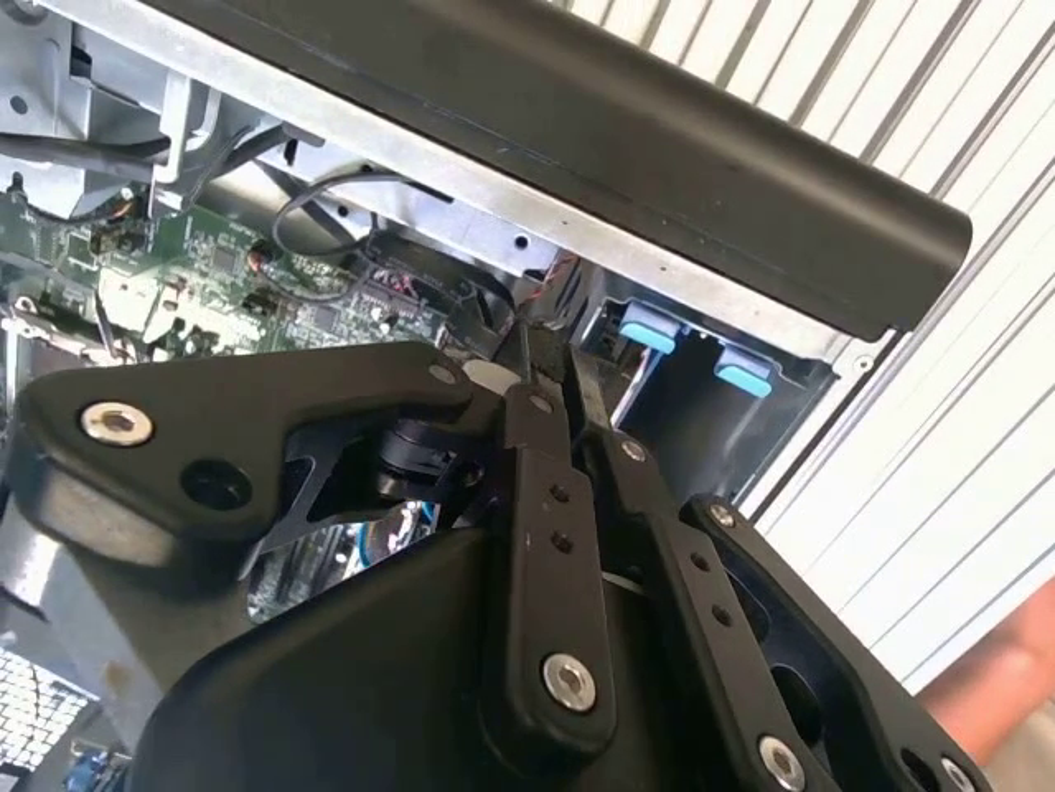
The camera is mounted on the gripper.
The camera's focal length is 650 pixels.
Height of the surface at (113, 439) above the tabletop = 0.289m
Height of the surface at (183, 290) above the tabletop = 0.026m
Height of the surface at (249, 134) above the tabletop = 0.118m
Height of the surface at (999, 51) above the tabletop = 0.000m
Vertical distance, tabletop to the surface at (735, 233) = 0.174m
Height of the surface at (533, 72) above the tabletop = 0.173m
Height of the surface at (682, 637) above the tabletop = 0.282m
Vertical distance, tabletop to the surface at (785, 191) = 0.172m
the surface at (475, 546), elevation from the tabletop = 0.275m
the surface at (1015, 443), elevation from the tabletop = 0.000m
